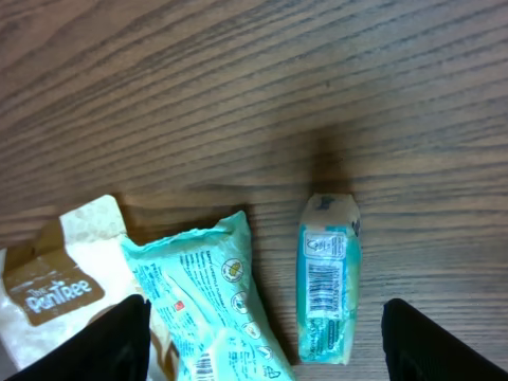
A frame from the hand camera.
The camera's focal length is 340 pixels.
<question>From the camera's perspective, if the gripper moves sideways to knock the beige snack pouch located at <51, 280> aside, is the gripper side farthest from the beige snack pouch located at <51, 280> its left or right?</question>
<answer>right</answer>
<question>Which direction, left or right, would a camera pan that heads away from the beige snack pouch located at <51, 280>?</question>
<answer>right</answer>
